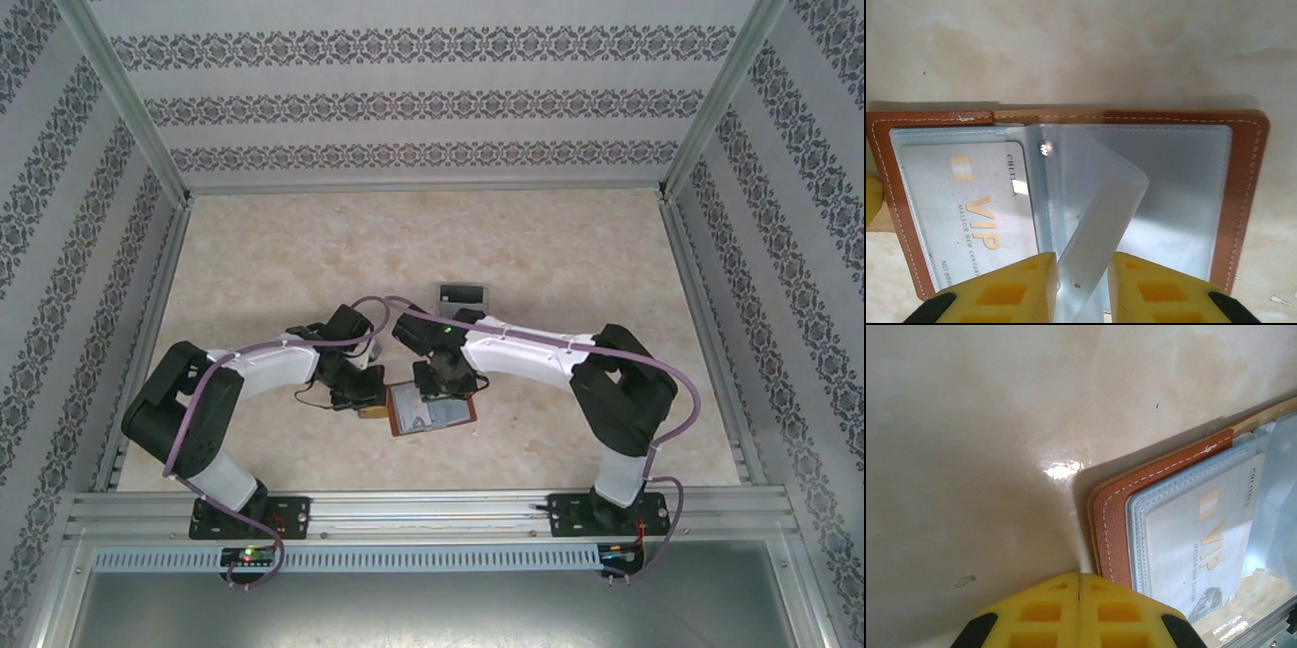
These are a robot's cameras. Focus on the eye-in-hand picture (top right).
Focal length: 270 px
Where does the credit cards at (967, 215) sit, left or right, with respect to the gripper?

left

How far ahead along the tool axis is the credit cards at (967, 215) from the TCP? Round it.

approx. 3 centimetres

